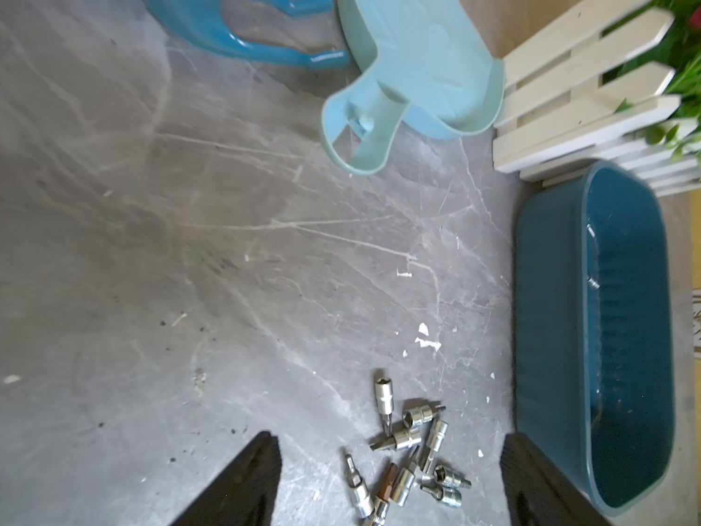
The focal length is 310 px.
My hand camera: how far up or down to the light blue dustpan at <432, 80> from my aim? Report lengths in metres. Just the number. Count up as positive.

0.102

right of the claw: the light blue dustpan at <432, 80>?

yes

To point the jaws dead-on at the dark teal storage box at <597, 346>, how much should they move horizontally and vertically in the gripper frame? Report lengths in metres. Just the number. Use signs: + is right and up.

[0.231, -0.133]

